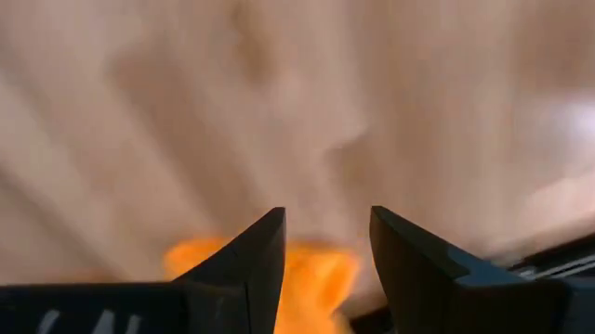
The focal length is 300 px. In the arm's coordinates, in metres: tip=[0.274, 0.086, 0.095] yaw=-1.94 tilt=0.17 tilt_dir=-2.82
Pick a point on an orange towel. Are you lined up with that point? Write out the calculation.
Orange towel: pixel (307, 269)
Spot straight below the gripper: (301, 122)
Offset right in the picture ≈ 0.005 m
Offset up in the picture ≈ -0.129 m
Picture right, in the arm's axes = (cos(yaw), sin(yaw)) = (cos(-1.94), sin(-1.94)) = (-0.361, -0.933)
Picture up, in the arm's axes = (-sin(yaw), cos(yaw)) = (0.933, -0.361)
Move = offset right × picture right + offset up × picture up = 0.005 × (-0.361, -0.933) + (-0.129) × (0.933, -0.361) = (-0.122, 0.042) m
New position = tip + move = (0.274, 0.086) + (-0.122, 0.042) = (0.152, 0.128) m
Distance to move = √((-0.122)² + 0.042²) = 0.129 m
Lined up (within 0.02 m)? 0.129 ≥ 0.02, so no
